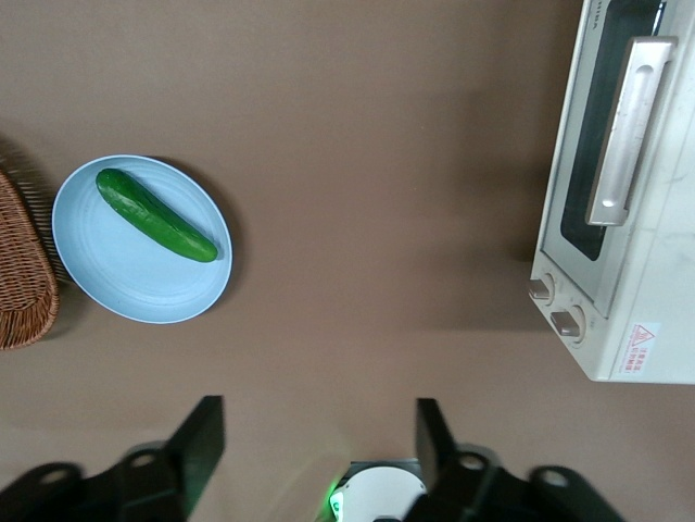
what correction lines the end effector up with the silver bar handle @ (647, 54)? horizontal and vertical
Roughly is fine. Write numbers in words.
Twenty-one centimetres right and eighteen centimetres up.
Depth to the silver bar handle, please. Roughly is fine. Write numbers in words.
Twenty-eight centimetres.
